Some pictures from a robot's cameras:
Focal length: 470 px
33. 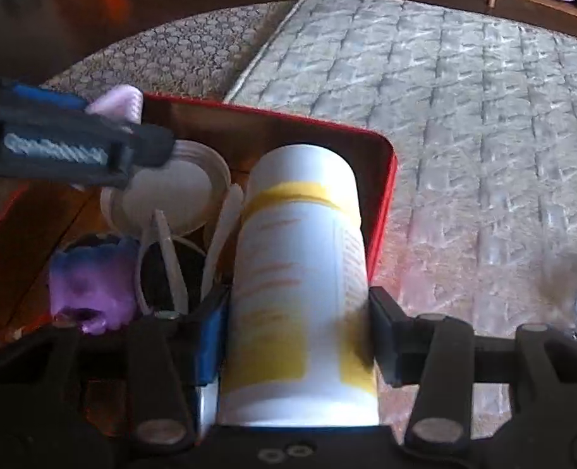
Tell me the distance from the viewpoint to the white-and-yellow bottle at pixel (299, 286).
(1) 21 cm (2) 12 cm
2
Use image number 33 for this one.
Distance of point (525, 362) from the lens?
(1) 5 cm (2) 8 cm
2
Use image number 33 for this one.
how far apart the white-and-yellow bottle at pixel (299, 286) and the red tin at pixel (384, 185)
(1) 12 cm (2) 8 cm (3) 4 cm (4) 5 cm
1
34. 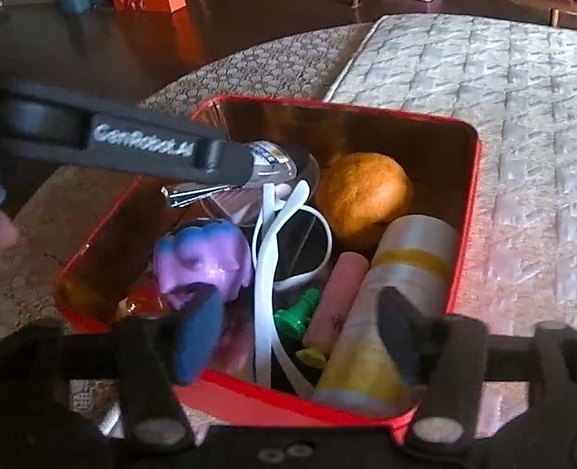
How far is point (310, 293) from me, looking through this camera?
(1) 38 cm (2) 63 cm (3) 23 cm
3
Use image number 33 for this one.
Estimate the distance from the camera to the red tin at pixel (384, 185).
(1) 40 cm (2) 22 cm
2
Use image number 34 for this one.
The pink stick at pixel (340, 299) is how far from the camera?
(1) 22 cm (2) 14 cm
1
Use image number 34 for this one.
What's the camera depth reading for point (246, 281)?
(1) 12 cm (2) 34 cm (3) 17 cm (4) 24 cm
4
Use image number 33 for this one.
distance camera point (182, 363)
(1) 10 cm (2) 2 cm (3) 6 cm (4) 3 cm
1
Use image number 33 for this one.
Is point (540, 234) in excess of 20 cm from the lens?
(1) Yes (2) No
1
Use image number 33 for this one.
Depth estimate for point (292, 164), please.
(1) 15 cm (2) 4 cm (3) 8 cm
1
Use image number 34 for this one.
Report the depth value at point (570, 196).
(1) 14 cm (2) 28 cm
2
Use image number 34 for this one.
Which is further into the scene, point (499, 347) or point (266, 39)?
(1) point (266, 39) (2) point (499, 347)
1
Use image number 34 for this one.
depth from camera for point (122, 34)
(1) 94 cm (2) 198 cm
2
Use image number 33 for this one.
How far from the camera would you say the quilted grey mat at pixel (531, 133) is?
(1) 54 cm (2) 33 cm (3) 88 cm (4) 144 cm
2
